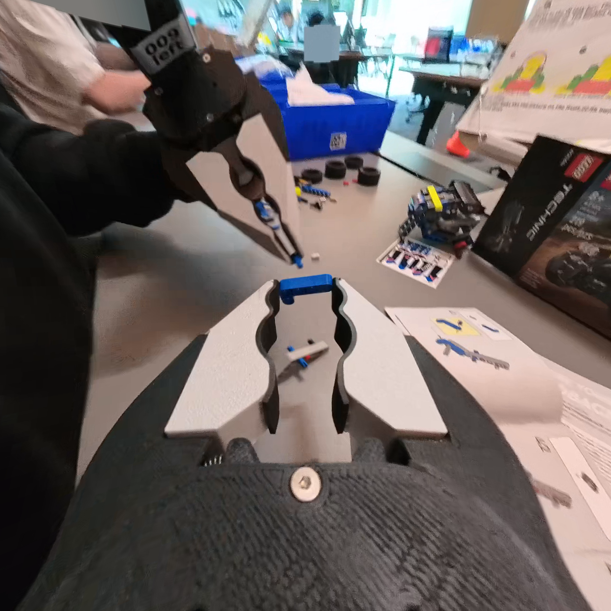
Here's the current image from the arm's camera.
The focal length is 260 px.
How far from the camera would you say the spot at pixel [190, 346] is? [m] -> 0.087m
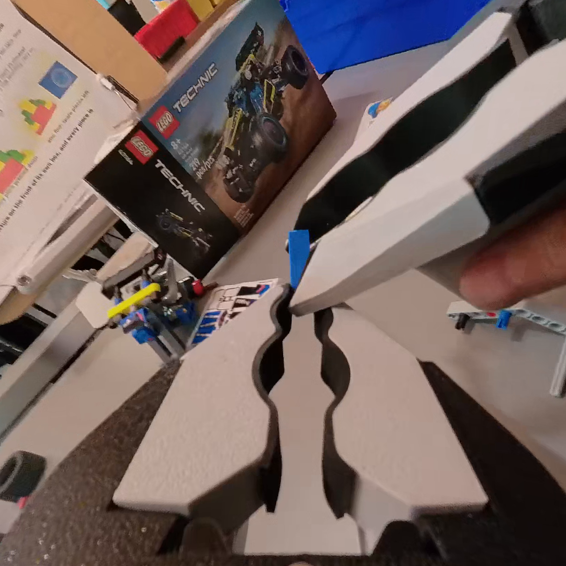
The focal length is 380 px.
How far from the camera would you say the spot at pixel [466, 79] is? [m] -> 0.117m
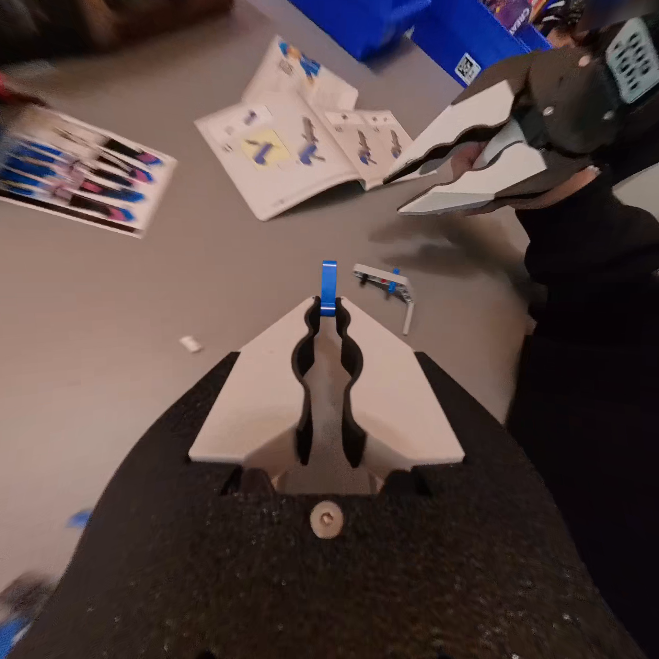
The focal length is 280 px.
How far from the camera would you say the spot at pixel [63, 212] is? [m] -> 0.166m
